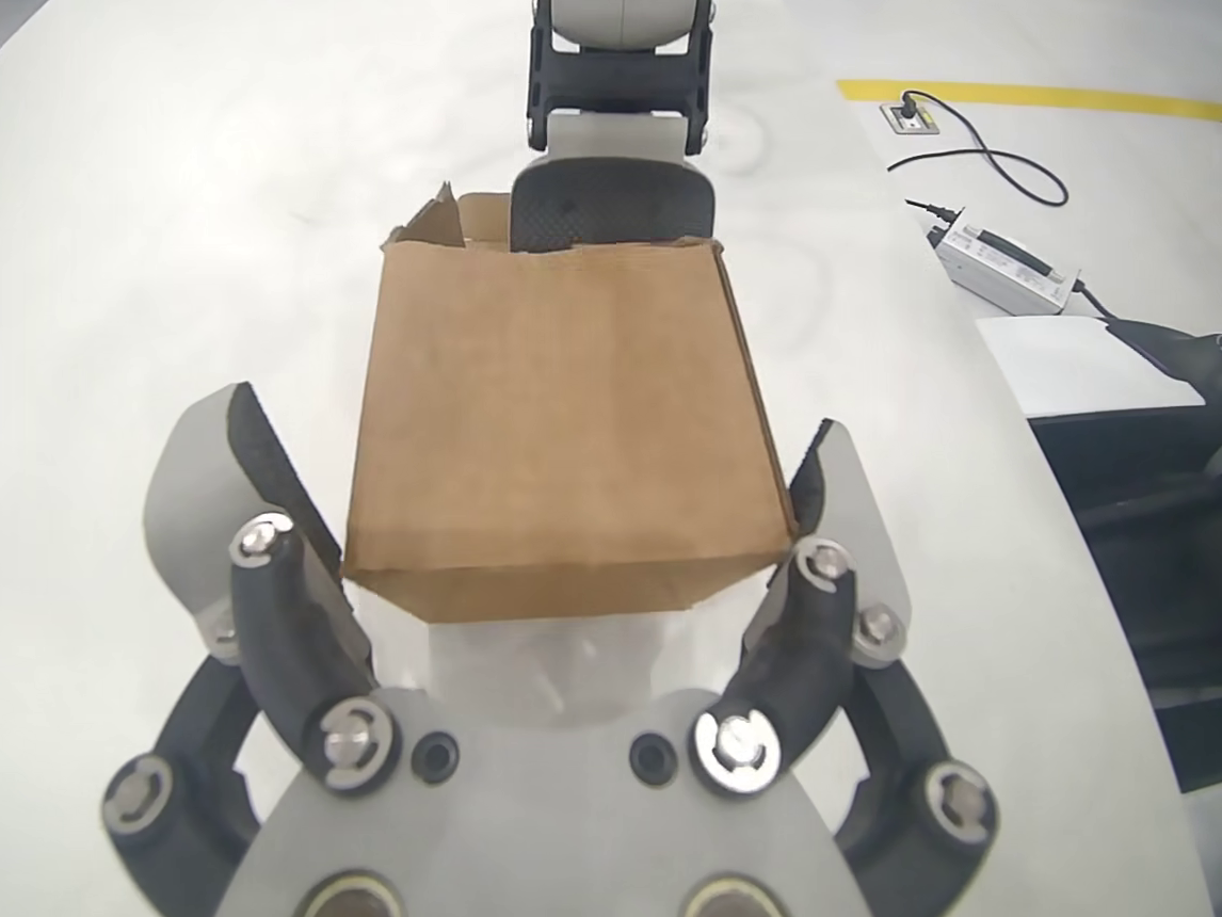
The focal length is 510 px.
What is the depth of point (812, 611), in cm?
7.5
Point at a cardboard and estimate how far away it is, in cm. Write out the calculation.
Position in the image: (565, 447)
Edge pixels: (365, 393), (772, 446)
Size in pixels = sqrt((772 - 365)^2 + (446 - 393)^2) = 410 px
Actual size ≈ 8.3 cm
Depth = focal length * actual size / size in pixels = 510 * 8.3 / 410 = 10.3 cm
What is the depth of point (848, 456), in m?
0.11
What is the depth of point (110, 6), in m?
0.36
